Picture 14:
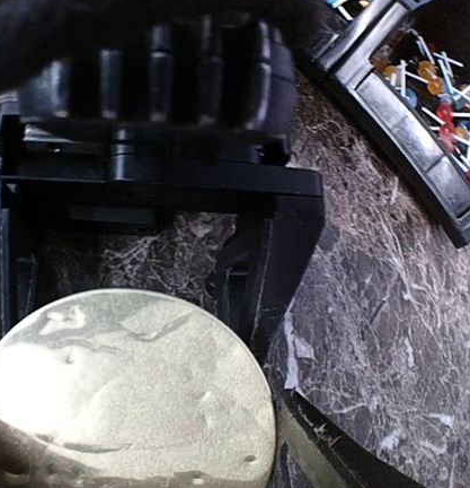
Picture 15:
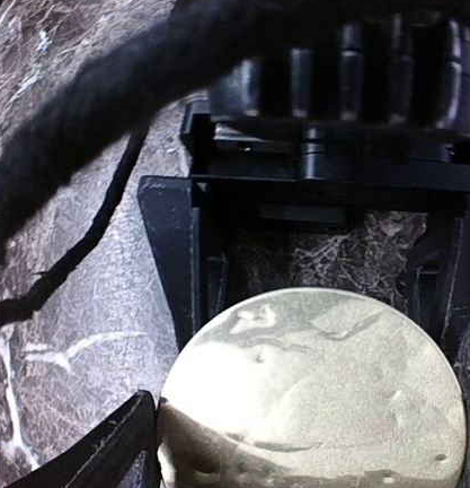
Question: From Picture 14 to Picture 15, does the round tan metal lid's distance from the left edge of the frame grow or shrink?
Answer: Grow.

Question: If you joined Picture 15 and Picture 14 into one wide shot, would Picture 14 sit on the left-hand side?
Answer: No.

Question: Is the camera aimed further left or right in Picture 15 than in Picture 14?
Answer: Left.

